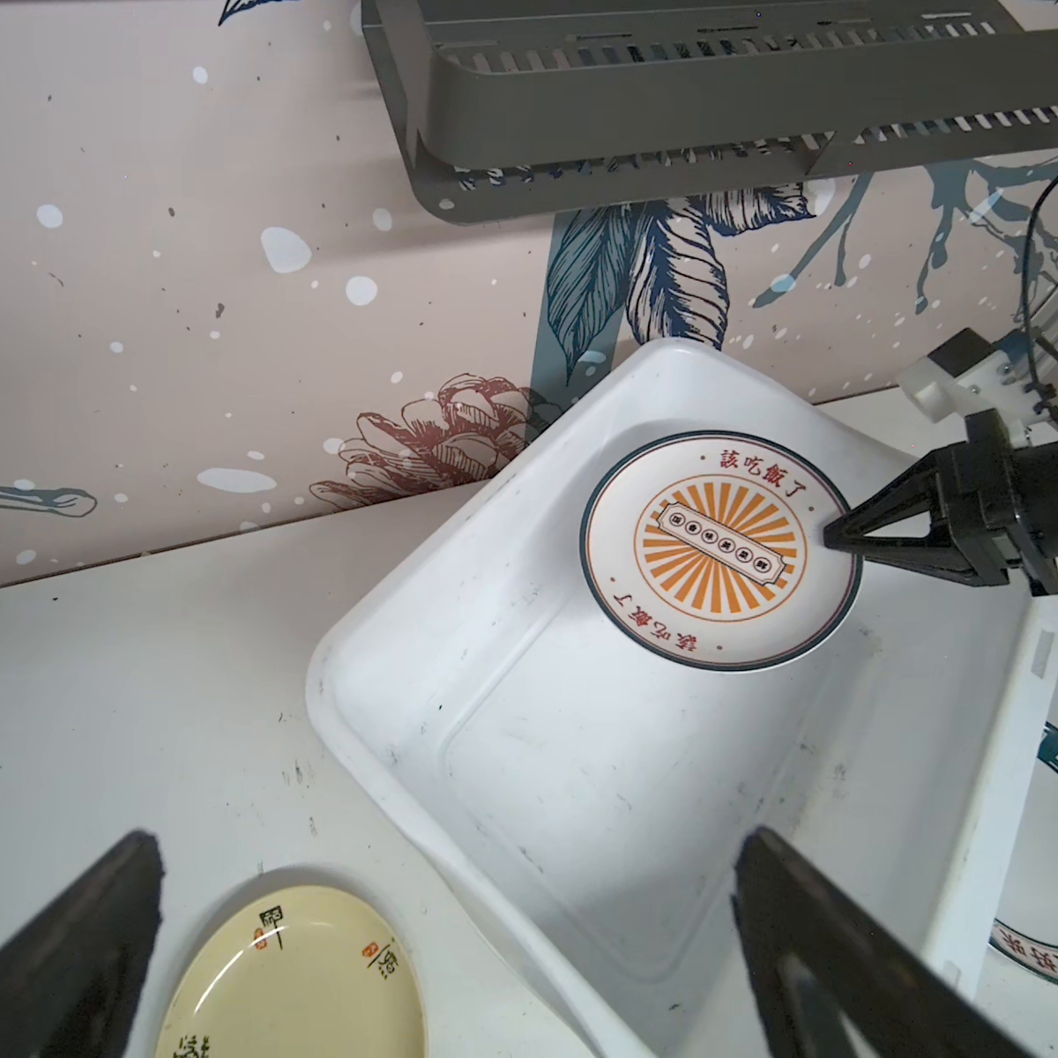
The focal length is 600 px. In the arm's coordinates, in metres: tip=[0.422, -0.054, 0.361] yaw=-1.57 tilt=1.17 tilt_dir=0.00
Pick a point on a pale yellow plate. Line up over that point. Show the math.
Pale yellow plate: at (300, 979)
Spot straight below the gripper: (427, 1004)
Offset right in the image ≈ -0.077 m
Offset up in the image ≈ 0.012 m
Image right, in the arm's axes = (cos(yaw), sin(yaw)) = (cos(-1.57), sin(-1.57)) = (0.001, -1.000)
Image up, in the arm's axes = (-sin(yaw), cos(yaw)) = (1.000, 0.001)
Move = offset right × image right + offset up × image up = -0.077 × (0.001, -1.000) + 0.012 × (1.000, 0.001) = (0.012, 0.077) m
Target = tip + move = (0.422, -0.054) + (0.012, 0.077) = (0.434, 0.023) m
Length of the move = √(0.012² + 0.077²) = 0.078 m
Lined up already (within 0.02 m)? 0.078 ≥ 0.02, so no
